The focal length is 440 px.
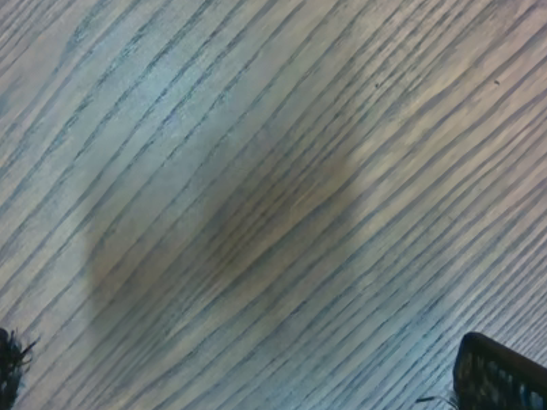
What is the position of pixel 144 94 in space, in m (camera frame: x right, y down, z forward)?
(-0.053, -0.046, 0.178)

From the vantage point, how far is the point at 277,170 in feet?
0.61

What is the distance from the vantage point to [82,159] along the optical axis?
178 mm

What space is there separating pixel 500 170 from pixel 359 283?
0.258 feet

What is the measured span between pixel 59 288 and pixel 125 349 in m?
0.04

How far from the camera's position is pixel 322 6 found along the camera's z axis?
182mm

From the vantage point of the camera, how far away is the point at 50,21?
0.559ft

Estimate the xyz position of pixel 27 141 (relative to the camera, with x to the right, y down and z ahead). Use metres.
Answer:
(-0.102, -0.026, 0.174)

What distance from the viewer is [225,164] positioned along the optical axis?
0.18 m

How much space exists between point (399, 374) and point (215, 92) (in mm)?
148

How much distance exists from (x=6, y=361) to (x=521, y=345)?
0.21 metres

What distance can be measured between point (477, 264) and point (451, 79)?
0.08 metres

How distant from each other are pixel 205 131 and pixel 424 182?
0.10 m

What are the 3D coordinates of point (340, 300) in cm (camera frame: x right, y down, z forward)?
(2.9, 4.2, 19.6)

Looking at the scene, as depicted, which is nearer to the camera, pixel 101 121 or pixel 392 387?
pixel 101 121

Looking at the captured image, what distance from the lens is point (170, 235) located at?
18.5 centimetres

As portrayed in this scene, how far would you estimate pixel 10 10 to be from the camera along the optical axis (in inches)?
6.62

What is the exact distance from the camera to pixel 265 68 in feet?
0.60

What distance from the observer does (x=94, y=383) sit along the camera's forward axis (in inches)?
7.40

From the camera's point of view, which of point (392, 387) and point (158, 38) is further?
point (392, 387)
